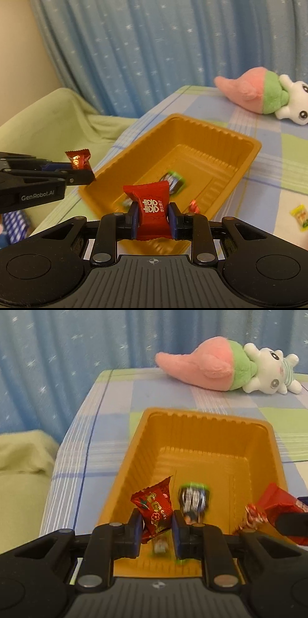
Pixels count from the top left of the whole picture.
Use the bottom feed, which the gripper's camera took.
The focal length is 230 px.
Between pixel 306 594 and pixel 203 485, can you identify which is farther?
pixel 203 485

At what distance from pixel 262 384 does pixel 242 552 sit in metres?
0.53

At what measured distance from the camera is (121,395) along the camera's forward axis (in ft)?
1.84

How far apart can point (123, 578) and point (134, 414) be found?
1.491ft

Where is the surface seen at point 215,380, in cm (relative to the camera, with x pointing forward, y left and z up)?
(50.1, -14.1, 19.3)

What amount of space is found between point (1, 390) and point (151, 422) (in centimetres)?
79.5

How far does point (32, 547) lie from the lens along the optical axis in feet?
0.25

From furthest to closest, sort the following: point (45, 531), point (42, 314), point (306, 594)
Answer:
1. point (42, 314)
2. point (45, 531)
3. point (306, 594)

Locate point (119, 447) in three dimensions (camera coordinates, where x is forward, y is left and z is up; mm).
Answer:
(419, 63, 30)

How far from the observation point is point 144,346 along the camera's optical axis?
0.68 metres

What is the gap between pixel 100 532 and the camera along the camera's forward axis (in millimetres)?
96

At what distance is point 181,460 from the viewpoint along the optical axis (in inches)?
15.11

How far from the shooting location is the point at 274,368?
0.48 metres

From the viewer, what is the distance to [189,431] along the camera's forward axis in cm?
38.0

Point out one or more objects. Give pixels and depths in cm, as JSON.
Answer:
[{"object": "patterned red candy", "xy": [154, 511], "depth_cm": 14.4}, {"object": "orange tray", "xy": [208, 423], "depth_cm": 36.6}]

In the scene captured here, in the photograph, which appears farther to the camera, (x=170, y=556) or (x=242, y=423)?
(x=242, y=423)

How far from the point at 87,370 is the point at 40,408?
0.822 ft

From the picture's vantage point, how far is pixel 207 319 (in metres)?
0.64
